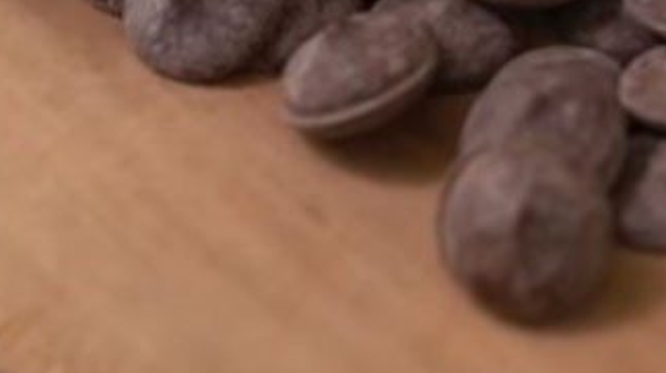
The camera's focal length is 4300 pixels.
How wide does the hand have to open to take the chocolate disc at (524, 233)?
~1.4 cm.
